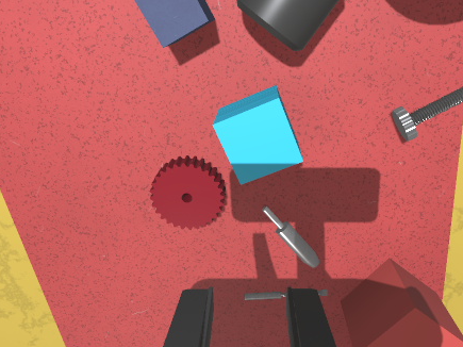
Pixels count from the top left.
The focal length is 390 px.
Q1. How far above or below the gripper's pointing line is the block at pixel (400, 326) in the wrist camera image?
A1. down 108 mm

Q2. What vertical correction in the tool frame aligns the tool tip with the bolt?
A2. up 13 mm

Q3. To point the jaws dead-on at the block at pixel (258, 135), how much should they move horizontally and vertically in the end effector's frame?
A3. right 4 mm, up 2 mm

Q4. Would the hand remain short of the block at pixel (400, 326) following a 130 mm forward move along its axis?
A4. nope

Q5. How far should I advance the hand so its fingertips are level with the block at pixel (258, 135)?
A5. 113 mm

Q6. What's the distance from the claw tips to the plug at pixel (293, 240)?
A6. 157 mm

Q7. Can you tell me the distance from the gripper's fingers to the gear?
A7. 142 mm

